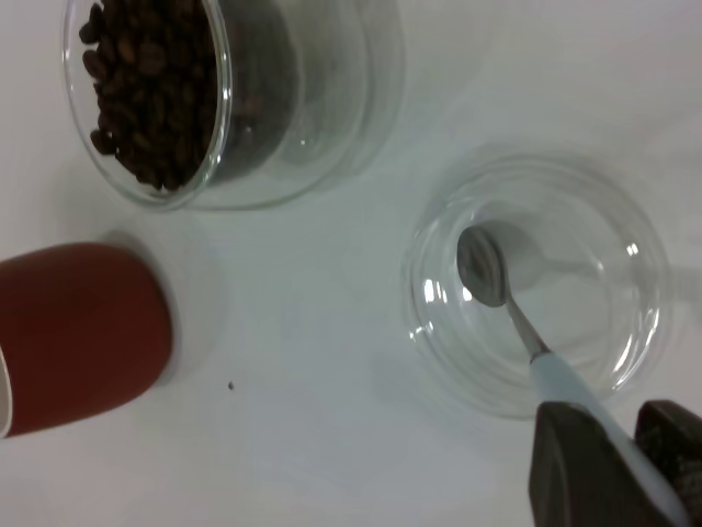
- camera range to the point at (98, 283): 33.7 centimetres.
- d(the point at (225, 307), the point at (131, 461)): 15.8 centimetres.
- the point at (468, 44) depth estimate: 22.4 centimetres.
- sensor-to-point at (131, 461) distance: 42.6 centimetres.
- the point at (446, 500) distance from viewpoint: 26.8 centimetres.
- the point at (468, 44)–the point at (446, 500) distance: 17.3 centimetres.
